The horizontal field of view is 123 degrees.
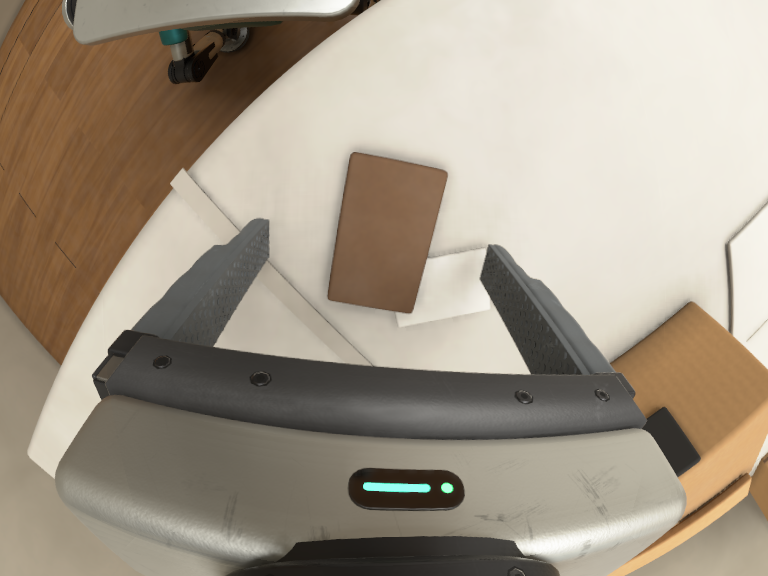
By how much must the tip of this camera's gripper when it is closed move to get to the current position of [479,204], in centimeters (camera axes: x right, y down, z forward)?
(6.5, -3.1, 1.5)

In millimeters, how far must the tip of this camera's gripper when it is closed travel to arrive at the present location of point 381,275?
29

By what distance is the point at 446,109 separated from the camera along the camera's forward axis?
194 mm

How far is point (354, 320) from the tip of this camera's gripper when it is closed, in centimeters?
7.3

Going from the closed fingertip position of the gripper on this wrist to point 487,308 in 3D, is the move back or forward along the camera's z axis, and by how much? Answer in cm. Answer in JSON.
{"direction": "forward", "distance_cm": 4.8}

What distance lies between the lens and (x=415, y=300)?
242 mm

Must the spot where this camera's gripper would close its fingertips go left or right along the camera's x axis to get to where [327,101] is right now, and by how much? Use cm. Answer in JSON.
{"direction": "left", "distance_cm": 3.0}

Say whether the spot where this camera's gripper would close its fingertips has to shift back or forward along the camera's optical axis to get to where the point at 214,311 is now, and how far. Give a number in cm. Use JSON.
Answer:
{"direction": "back", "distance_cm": 8.1}

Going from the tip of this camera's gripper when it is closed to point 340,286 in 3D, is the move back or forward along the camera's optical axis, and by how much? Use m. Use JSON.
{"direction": "forward", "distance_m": 0.028}

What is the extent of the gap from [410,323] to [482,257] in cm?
7.0

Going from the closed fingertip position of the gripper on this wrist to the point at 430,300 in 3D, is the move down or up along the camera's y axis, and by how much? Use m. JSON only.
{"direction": "down", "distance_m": 0.031}

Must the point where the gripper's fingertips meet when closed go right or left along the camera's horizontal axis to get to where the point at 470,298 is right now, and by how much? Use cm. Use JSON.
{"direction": "right", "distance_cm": 6.5}

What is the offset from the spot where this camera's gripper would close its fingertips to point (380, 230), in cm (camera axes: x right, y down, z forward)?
(0.1, -1.3, 1.2)

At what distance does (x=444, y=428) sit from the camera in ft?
0.215

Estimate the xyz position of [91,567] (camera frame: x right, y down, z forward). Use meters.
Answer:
(-1.197, 1.144, 0.782)

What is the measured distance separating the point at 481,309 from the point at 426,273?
0.052 m

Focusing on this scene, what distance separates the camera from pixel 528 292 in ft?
0.502

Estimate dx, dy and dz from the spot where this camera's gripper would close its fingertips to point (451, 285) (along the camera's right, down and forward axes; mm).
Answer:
(50, 21, 39)

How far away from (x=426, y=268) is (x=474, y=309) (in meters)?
0.050

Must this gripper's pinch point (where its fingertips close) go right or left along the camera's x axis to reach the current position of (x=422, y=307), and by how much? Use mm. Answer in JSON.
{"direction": "right", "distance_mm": 31}
